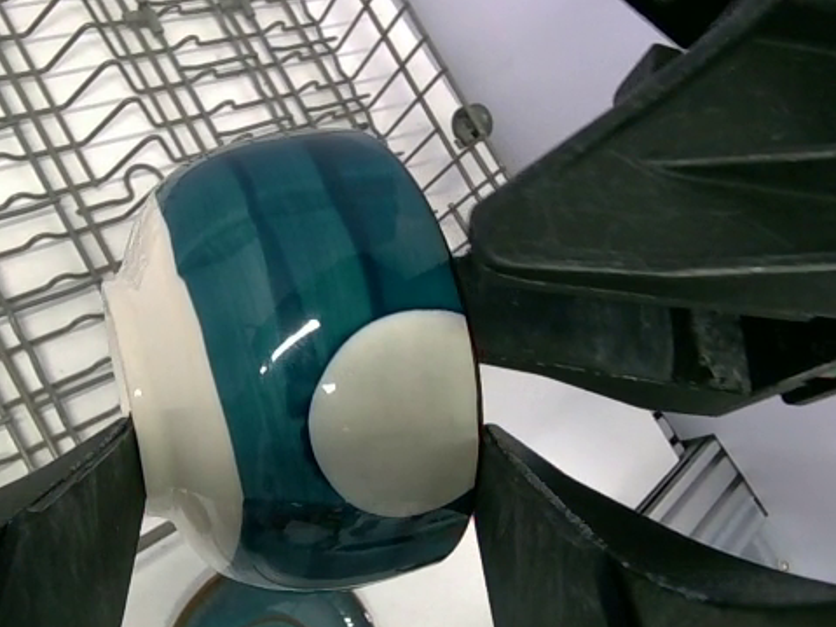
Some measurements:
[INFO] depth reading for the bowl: 121 mm
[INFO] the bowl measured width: 68 mm
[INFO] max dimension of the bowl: 97 mm
